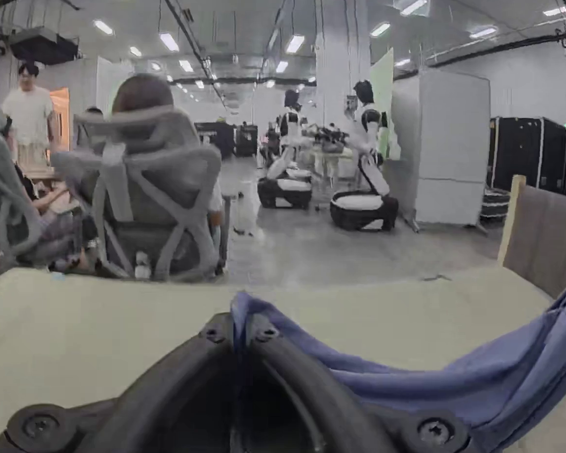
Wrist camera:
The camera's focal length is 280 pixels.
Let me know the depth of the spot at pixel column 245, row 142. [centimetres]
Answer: 663.1
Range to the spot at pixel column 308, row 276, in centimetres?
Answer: 189.3
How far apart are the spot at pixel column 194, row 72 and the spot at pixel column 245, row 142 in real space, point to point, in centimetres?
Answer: 248.8
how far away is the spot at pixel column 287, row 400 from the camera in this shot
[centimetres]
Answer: 7.3
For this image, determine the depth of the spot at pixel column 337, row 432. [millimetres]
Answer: 55
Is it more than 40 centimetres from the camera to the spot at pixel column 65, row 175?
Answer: Yes.
